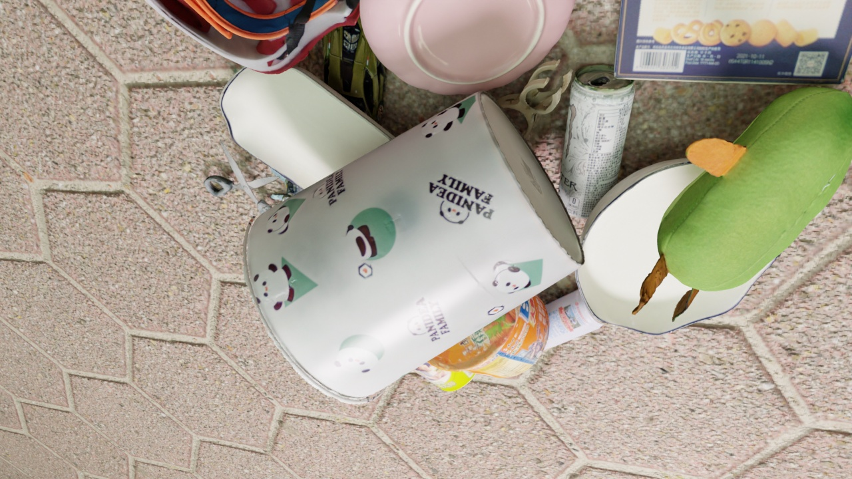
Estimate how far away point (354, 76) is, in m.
0.63
